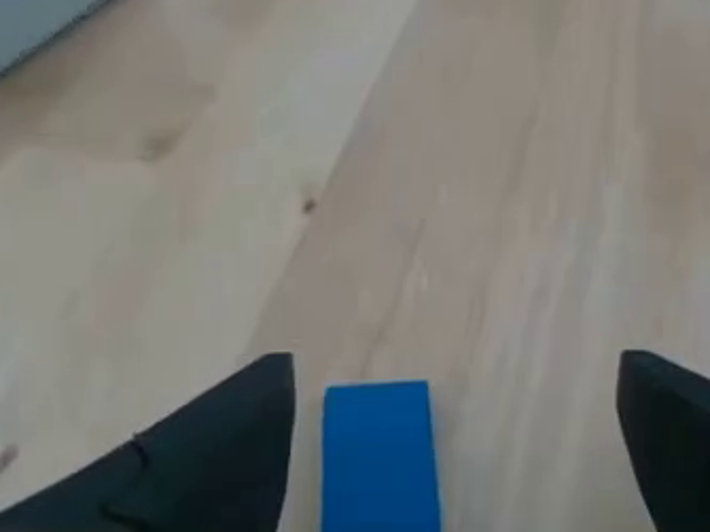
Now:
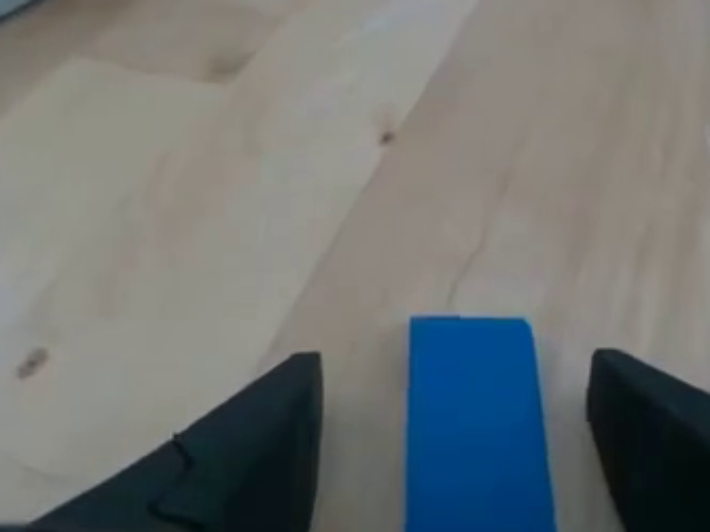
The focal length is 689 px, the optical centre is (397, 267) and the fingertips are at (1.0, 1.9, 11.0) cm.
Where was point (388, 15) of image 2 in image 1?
[310, 74]
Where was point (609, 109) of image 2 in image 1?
[511, 157]
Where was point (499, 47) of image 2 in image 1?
[411, 100]
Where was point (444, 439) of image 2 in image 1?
[355, 504]
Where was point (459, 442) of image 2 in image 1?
[368, 507]
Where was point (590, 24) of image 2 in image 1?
[496, 66]
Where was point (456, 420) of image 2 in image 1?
[362, 493]
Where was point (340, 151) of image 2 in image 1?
[265, 226]
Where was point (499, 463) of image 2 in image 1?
[400, 528]
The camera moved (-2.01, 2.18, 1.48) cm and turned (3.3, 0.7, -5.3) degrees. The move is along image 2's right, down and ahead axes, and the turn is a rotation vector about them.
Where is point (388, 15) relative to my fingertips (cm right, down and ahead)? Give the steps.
Match in image 1: (310, 74)
Lens distortion: small
Corrected for the turn = (310, 74) rotated by (-3.3, -0.7, 5.3) degrees = (319, 108)
Shift in y = 108 - 15 = 93 px
Pixels from centre = 108 - 267 = -159 px
Depth = (focal length · move down - pixels from centre · move ahead) / shift = (689 · 2.18 - (-159) · 1.48) / 93 = (1502.02 - (-235.32)) / 93 = 1737.34 / 93 = 18.7 cm
Right of the camera = (x - centre x) · depth / focal length = (388 - 397) · 18.7 / 689 = -0.2 cm
Down from the camera = (y - centre y) · depth / focal length = (15 - 267) · 18.7 / 689 = -6.8 cm
Offset = (right, down, depth) - fingertips = (-0.2, -6.8, 18.7) - (1.0, 1.9, 11.0) = (-1.2, -8.7, 7.7) cm
Would the fingertips close on that exact spot? no
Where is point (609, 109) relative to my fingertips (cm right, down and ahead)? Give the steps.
Match in image 1: (511, 157)
Lens distortion: small
Corrected for the turn = (511, 157) rotated by (-3.3, -0.7, 5.3) degrees = (509, 208)
Shift in x = 509 - 609 = -100 px
Pixels from centre = 509 - 397 = 112 px
Depth = (focal length · move right - pixels from centre · move ahead) / shift = (689 · (-2.01) - 112 · 1.48) / (-100) = (-1384.89 - 165.76) / (-100) = -1550.65 / (-100) = 15.5 cm
Right of the camera = (x - centre x) · depth / focal length = (609 - 397) · 15.5 / 689 = 4.8 cm
Down from the camera = (y - centre y) · depth / focal length = (109 - 267) · 15.5 / 689 = -3.6 cm
Offset = (right, down, depth) - fingertips = (4.8, -3.6, 15.5) - (1.0, 1.9, 11.0) = (3.8, -5.5, 4.5) cm
Would the fingertips close on that exact spot? no
